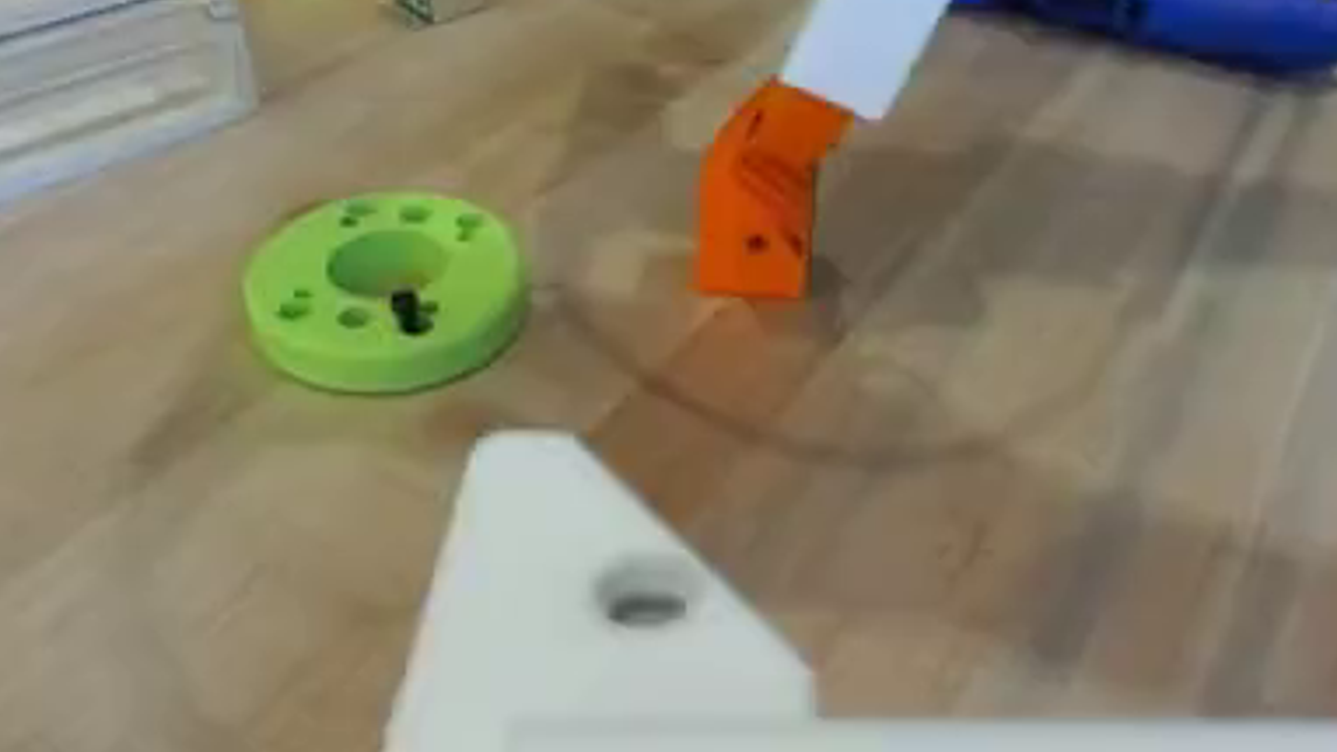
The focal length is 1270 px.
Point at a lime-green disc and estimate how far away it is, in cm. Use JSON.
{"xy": [362, 327], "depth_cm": 39.3}
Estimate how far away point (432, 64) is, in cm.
56.1
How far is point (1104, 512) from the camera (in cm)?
38.5
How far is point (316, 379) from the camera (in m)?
0.393
